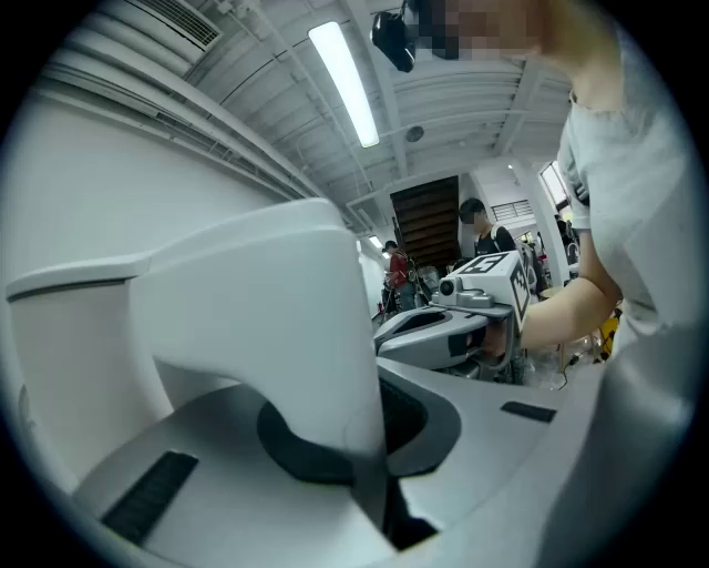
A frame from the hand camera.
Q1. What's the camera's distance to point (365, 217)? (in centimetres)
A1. ~295.3 centimetres

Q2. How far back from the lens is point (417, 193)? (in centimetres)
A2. ~252.9 centimetres

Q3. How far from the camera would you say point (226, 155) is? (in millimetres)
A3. ~1050 millimetres

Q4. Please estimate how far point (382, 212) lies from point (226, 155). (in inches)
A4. ~99.3 inches

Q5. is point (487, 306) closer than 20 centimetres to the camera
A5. yes

